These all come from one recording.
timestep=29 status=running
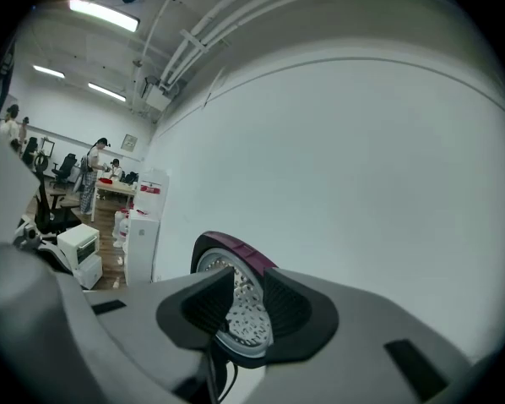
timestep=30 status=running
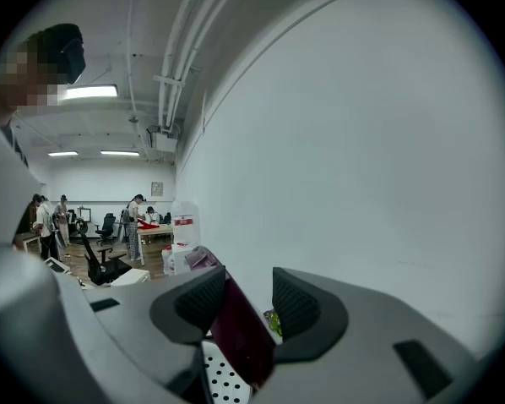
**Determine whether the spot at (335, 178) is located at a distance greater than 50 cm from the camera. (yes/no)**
no

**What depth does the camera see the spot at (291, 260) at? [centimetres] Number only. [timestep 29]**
38.3

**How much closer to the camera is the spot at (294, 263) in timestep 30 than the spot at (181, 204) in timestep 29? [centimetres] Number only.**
52.0

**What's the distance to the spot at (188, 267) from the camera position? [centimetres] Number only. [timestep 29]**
69.3

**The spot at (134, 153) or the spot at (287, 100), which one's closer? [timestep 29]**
spot at (287, 100)

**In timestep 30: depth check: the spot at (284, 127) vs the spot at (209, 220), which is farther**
spot at (209, 220)

